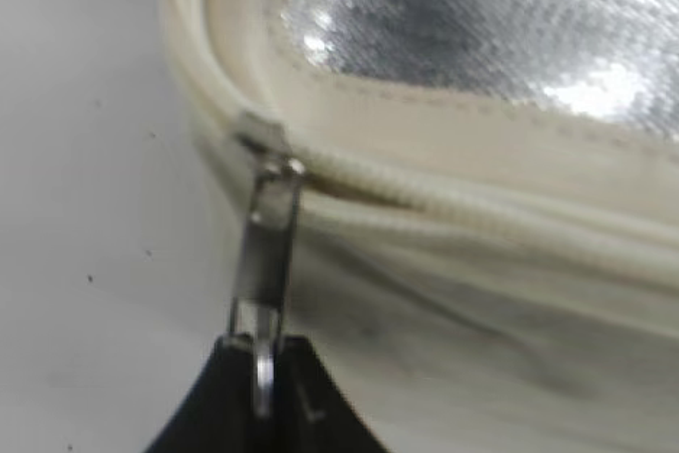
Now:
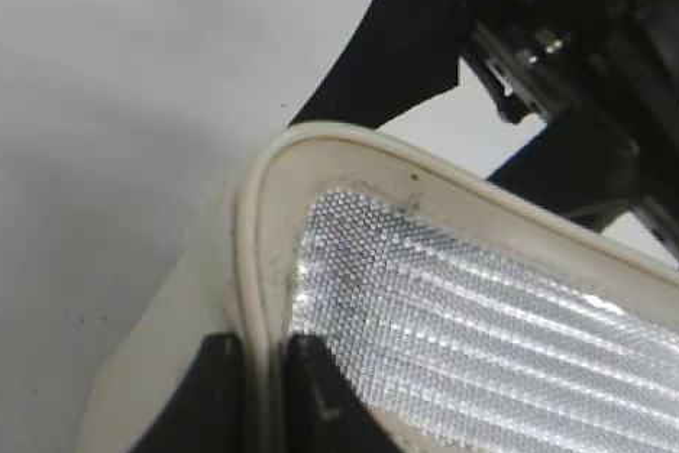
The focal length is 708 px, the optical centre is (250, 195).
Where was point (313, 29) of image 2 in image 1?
out of view
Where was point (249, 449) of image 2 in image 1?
on the gripper
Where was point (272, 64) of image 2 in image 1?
out of view
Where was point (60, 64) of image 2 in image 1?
out of view
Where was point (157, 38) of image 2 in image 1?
out of view
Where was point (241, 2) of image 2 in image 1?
out of view
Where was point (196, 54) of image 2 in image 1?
out of view
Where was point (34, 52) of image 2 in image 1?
out of view
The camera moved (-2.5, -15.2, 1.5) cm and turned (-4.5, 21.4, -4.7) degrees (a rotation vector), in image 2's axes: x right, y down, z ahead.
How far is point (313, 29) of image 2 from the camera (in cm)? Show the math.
In image 1: out of view, so can't triangulate
Depth by eye: about 31.7 cm
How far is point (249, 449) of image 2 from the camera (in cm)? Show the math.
In image 1: it moves with the camera, so can't triangulate
Depth by eye: about 9.5 cm
